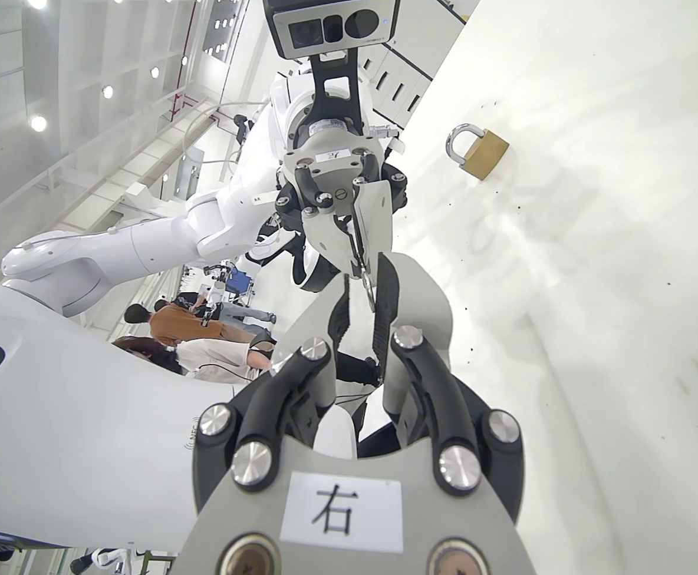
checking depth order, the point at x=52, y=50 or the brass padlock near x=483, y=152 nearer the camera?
That would be the brass padlock near x=483, y=152.
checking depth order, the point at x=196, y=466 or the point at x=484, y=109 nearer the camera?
That would be the point at x=196, y=466.
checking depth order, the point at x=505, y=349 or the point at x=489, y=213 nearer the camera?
That would be the point at x=505, y=349.
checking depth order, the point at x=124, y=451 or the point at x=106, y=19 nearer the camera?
That would be the point at x=124, y=451.
